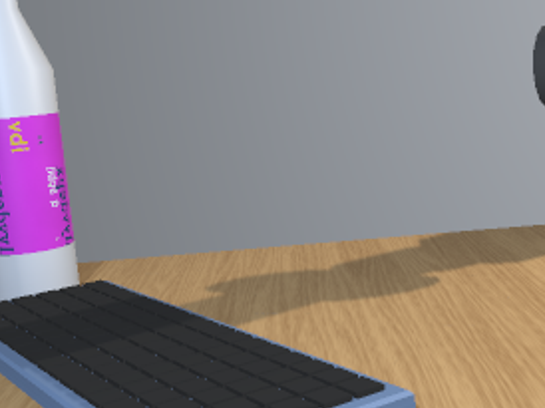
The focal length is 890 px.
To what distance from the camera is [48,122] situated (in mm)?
716

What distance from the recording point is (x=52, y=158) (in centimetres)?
72.0

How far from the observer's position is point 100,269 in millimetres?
823

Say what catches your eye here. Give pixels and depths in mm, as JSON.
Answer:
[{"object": "bottle", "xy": [14, 138], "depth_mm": 698}, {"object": "keyboard", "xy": [174, 387], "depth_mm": 435}]

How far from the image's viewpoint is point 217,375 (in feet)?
1.464
